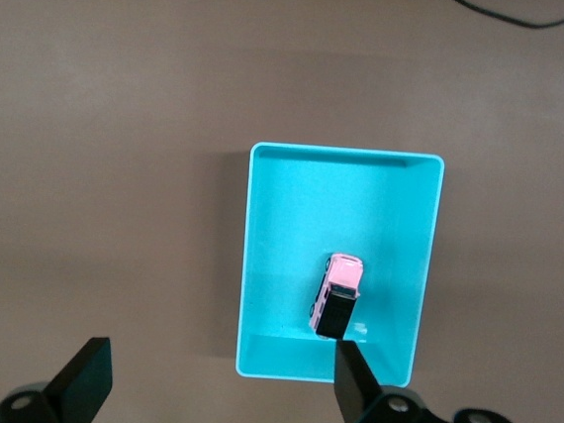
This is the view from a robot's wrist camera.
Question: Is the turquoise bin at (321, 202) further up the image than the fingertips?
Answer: yes

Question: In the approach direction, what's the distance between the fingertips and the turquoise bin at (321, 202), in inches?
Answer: 16.6 in

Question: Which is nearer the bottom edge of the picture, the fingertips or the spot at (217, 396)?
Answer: the spot at (217, 396)

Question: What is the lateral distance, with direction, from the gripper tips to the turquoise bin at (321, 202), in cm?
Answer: right by 12.0 cm

